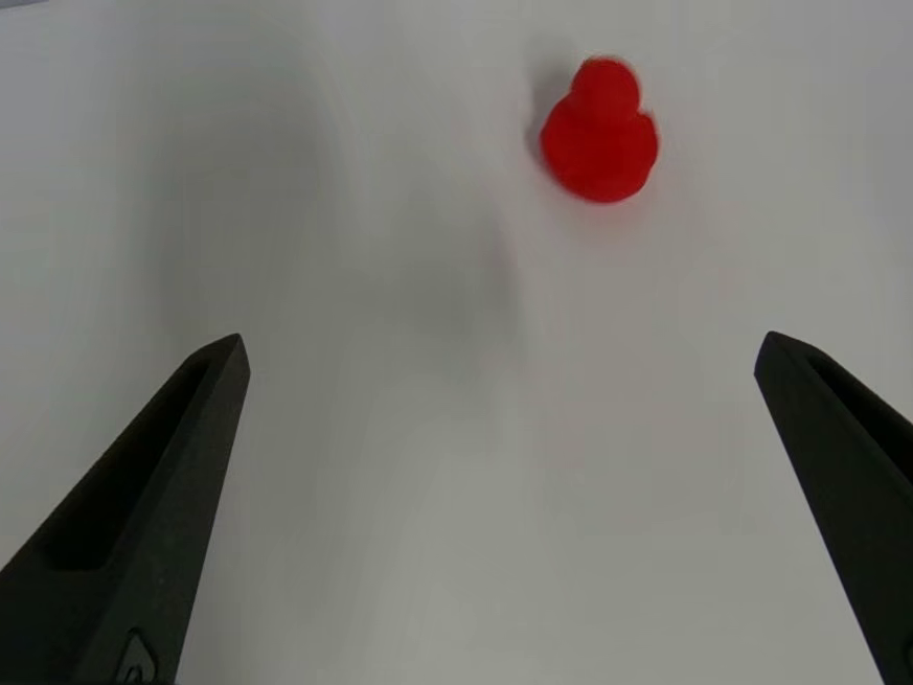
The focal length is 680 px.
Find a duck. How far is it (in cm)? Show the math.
Pixel: (599, 133)
Opposite edges: (568, 191), (639, 84)
Span in pixels = √((639 - 568)² + (191 - 84)²) = 128 px
Real span ≈ 4.7 cm
Distance = focal length · real span / span in pixels = 680 · 4.7 / 128 = 25.0 cm
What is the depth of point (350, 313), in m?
0.27
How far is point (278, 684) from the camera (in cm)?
23.7
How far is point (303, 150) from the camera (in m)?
0.28
